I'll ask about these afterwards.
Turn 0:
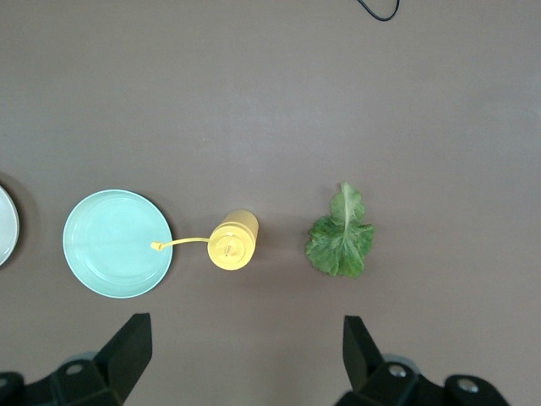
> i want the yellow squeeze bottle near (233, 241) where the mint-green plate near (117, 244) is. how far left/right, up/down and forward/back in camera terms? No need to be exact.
9 in to the left / 1 in down / 7 in forward.
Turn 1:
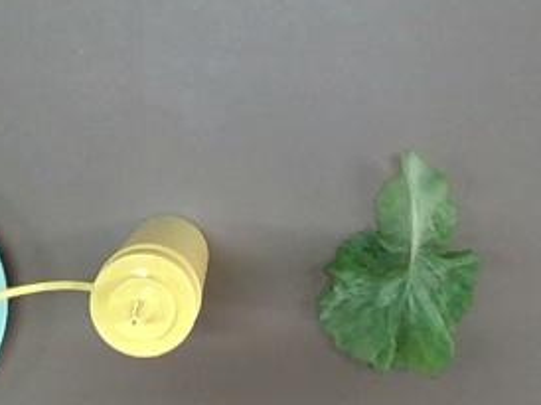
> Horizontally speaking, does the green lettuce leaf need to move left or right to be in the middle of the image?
Left.
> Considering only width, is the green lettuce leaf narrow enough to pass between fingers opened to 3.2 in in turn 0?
No.
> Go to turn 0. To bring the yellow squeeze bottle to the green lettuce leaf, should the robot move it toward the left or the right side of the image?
Right.
